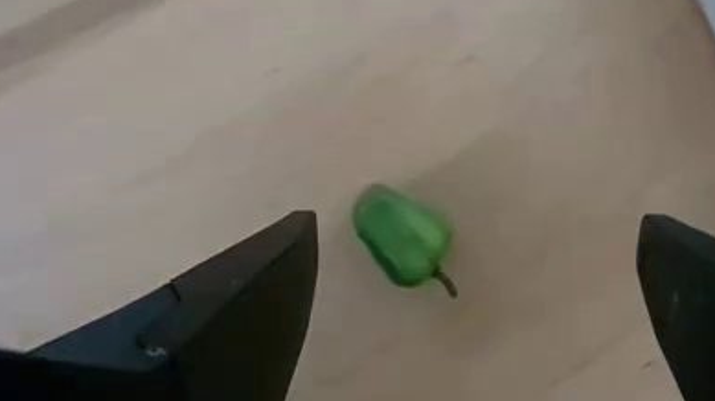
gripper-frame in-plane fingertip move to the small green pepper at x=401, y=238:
left by 0.012 meters; down by 0.043 meters
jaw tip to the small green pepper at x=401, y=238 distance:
0.090 meters
